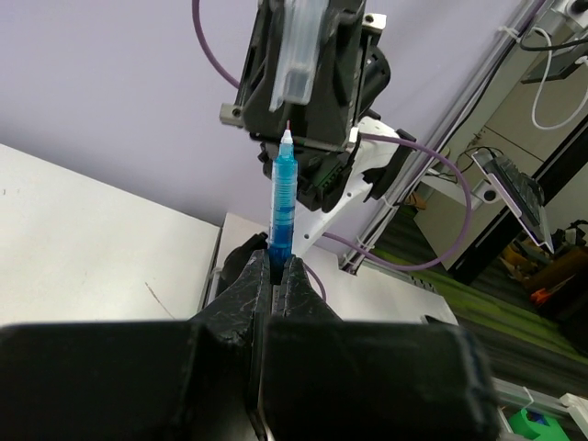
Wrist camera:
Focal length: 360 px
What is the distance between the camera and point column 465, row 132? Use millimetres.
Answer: 3527 mm
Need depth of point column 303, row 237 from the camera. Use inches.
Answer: 19 in
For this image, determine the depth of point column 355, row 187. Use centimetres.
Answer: 53 cm
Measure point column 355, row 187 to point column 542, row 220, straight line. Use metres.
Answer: 0.33 m
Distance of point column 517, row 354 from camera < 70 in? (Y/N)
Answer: N
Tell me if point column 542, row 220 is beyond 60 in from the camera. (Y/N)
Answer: N
